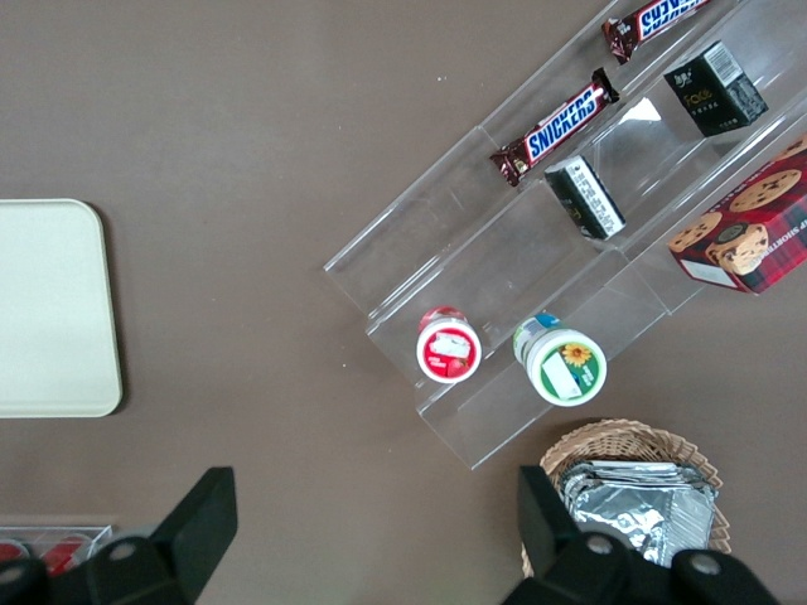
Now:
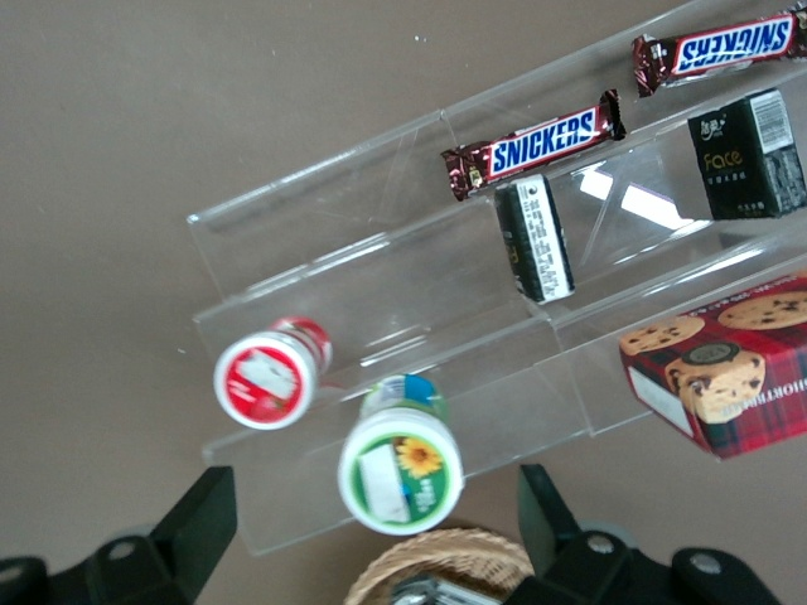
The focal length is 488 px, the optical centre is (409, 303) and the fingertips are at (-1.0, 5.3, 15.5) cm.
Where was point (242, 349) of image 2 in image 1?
[429, 335]
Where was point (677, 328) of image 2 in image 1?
[705, 223]
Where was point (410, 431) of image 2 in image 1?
[566, 340]
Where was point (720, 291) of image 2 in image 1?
[722, 187]
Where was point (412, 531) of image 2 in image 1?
[584, 400]
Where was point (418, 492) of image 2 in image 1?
[583, 374]
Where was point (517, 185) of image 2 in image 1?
[565, 168]
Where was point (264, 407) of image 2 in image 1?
[454, 367]
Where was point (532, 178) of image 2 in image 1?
[572, 158]
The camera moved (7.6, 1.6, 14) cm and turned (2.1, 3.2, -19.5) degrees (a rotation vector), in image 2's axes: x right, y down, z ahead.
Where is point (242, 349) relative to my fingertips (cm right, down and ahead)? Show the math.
Same point in image 1: (429, 335)
Lens distortion: small
With the camera's turn undone = (429, 335) rotated by (-2.1, -3.2, 19.5) degrees = (387, 353)
Shift in x = 387 - 242 = 145 px
Pixels from centre = 387 - 409 = -22 px
Depth = (focal length * move right - pixels from centre * move ahead) / shift = (488 * 7.6 - (-22) * 14) / 145 = (3708.8 - (-308)) / 145 = 4016.8 / 145 = 27.7 cm
Right of the camera = (x - centre x) * depth / focal length = (242 - 409) * 27.7 / 488 = -9.5 cm
Down from the camera = (y - centre y) * depth / focal length = (349 - 303) * 27.7 / 488 = 2.6 cm
Offset = (right, down, depth) - fingertips = (-9.5, 2.6, 27.7) - (-1.0, 5.3, 15.5) = (-8.5, -2.7, 12.2) cm
Would closing now pinch that exact spot? no
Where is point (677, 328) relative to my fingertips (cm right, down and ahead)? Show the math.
Same point in image 1: (705, 223)
Lens distortion: small, but the shift is too small to rely on once the turn is undone
Estimated depth ≈ 26.6 cm
Right of the camera ≈ 14.8 cm
Down from the camera ≈ 1.4 cm
Offset = (right, down, depth) - fingertips = (14.8, 1.4, 26.6) - (-1.0, 5.3, 15.5) = (15.8, -3.9, 11.1) cm
Would closing now pinch that exact spot? no
